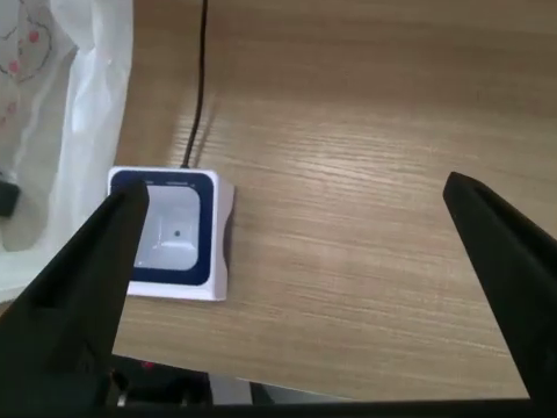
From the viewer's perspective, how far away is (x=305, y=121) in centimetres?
34.6

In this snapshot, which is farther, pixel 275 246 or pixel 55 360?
pixel 275 246

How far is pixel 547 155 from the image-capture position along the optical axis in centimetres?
33.6

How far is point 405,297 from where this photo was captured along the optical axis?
32.1 cm

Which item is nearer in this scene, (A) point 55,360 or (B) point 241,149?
(A) point 55,360

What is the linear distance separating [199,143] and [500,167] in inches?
10.58

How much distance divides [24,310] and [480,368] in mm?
341

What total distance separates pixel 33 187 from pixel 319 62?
31.1cm

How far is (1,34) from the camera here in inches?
13.77

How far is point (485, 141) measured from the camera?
0.34m

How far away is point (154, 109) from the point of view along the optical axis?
1.157 ft

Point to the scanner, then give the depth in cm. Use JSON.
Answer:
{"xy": [171, 232], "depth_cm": 30.4}

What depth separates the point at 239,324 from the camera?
0.32 m

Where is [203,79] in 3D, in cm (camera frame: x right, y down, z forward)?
(-7.2, -12.3, 35.5)

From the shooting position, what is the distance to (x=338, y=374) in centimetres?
31.3

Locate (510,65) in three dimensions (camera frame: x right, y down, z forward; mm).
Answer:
(211, -131, 350)

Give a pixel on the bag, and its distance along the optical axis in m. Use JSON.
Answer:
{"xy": [11, 105], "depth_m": 0.376}

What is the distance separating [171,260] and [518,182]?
0.989 ft
